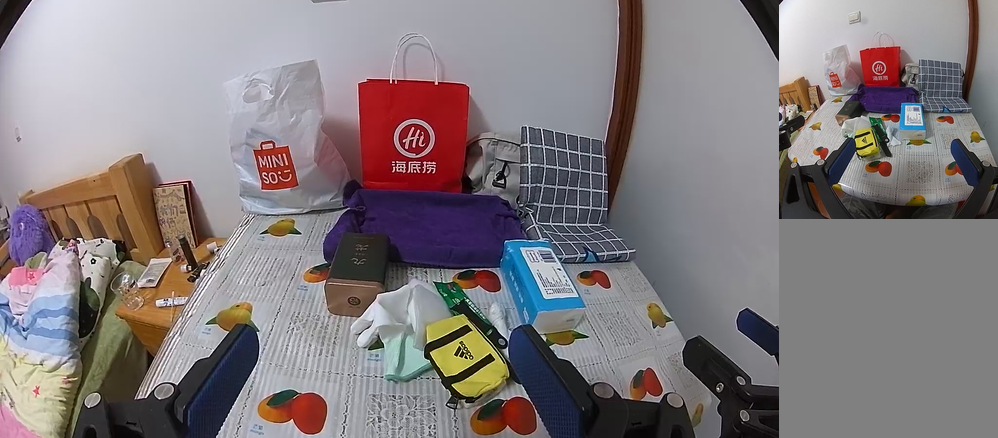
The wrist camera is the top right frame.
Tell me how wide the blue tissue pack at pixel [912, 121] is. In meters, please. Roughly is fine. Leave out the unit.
0.09
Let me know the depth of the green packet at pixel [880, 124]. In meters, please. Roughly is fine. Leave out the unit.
0.44
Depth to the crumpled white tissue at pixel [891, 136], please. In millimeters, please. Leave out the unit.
395
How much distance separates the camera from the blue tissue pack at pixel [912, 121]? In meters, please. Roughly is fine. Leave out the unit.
0.39
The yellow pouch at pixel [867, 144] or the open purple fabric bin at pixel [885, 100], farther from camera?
open purple fabric bin
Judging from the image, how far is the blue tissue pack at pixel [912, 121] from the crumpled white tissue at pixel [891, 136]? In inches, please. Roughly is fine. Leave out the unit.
4
